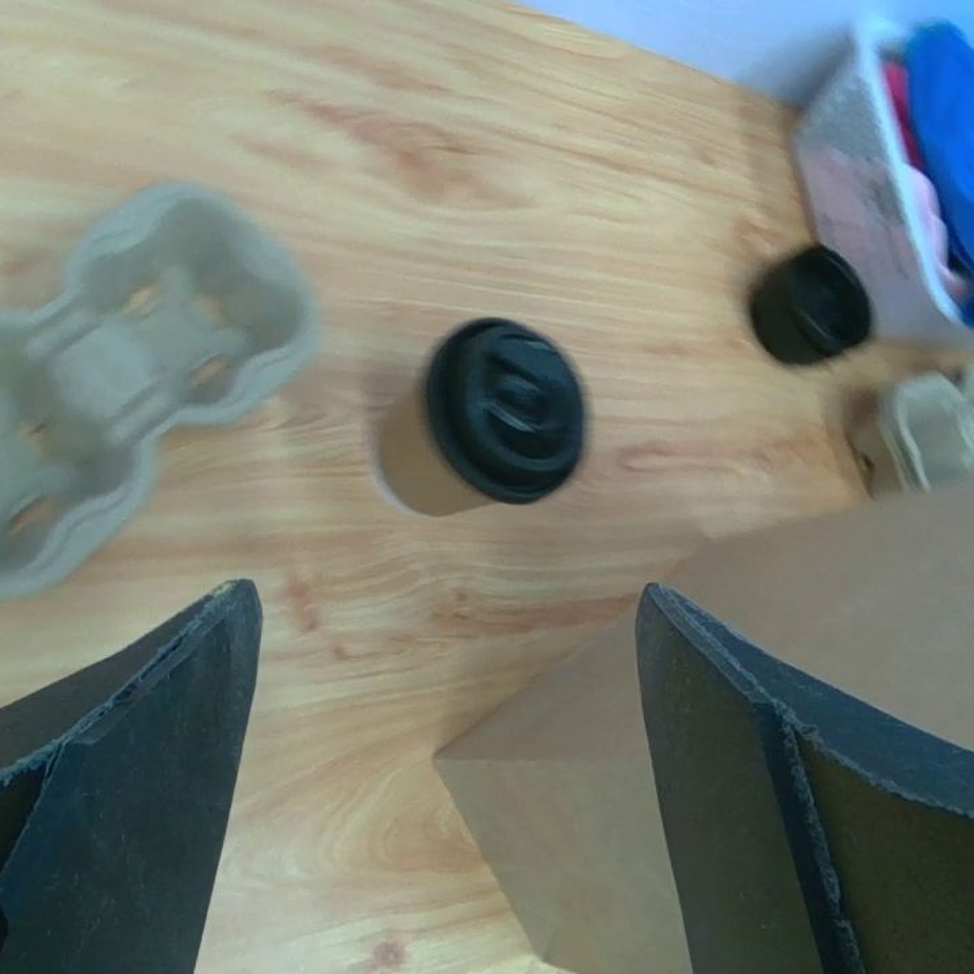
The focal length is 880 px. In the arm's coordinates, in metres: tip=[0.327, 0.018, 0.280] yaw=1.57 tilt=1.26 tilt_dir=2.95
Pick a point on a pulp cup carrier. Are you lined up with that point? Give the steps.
Pulp cup carrier: at (61, 415)
Going straight down, the gripper lands at: (128, 721)
Offset right in the image ≈ -0.048 m
Offset up in the image ≈ 0.120 m
Image right, in the arm's axes = (cos(yaw), sin(yaw)) = (cos(1.57), sin(1.57)) = (0.001, 1.000)
Image up, in the arm's axes = (-sin(yaw), cos(yaw)) = (-1.000, 0.001)
Move = offset right * image right + offset up * image up = -0.048 * (0.001, 1.000) + 0.120 * (-1.000, 0.001) = (-0.120, -0.048) m
New position = tip + move = (0.327, 0.018) + (-0.120, -0.048) = (0.207, -0.030) m
Length of the move = sqrt((-0.120)^2 + (-0.048)^2) = 0.129 m
Lined up (within 0.02 m)? 0.129 >= 0.02, so no
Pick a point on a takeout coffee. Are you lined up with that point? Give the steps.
Takeout coffee: at (489, 411)
Going straight down, the gripper lands at: (128, 721)
Offset right in the image ≈ 0.116 m
Offset up in the image ≈ 0.131 m
Image right, in the arm's axes = (cos(yaw), sin(yaw)) = (cos(1.57), sin(1.57)) = (0.001, 1.000)
Image up, in the arm's axes = (-sin(yaw), cos(yaw)) = (-1.000, 0.001)
Move = offset right * image right + offset up * image up = 0.116 * (0.001, 1.000) + 0.131 * (-1.000, 0.001) = (-0.131, 0.116) m
New position = tip + move = (0.327, 0.018) + (-0.131, 0.116) = (0.196, 0.134) m
Length of the move = sqrt((-0.131)^2 + 0.116^2) = 0.175 m
Lined up (within 0.02 m)? 0.175 >= 0.02, so no
